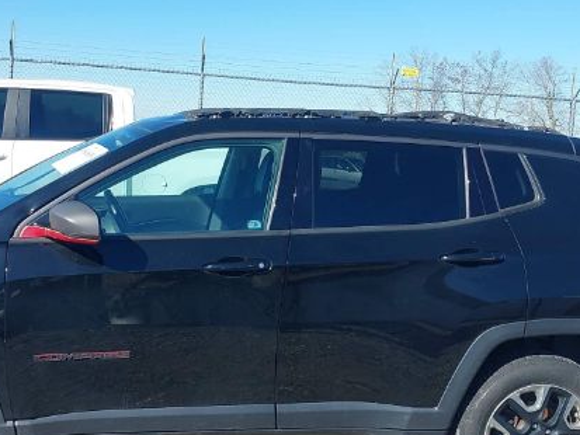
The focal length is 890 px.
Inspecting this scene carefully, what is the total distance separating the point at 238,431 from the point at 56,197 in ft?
4.24

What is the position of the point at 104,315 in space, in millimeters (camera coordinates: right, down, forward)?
(-772, 407, 3636)

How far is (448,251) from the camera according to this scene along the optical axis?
4024 mm

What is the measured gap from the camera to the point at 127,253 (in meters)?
3.68

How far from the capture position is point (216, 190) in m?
4.14

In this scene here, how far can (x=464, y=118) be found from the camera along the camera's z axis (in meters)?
4.50

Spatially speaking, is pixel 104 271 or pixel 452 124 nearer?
pixel 104 271

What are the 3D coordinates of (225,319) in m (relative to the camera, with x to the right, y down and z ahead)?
(-0.28, 0.43, 3.77)

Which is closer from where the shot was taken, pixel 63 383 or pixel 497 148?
pixel 63 383

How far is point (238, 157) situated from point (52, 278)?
1.04m

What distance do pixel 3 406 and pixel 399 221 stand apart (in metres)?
1.90

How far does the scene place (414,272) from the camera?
3.96 m

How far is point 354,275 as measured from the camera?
390cm

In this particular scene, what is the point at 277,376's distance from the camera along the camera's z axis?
3856mm

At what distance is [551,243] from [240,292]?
147 cm

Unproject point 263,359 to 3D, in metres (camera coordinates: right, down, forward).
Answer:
(-0.12, 0.62, 3.82)

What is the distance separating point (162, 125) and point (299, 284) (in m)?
0.97

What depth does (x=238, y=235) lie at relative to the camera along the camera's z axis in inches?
151

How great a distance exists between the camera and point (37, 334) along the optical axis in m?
3.58

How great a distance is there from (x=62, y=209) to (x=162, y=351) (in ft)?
2.40

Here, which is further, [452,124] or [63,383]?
[452,124]
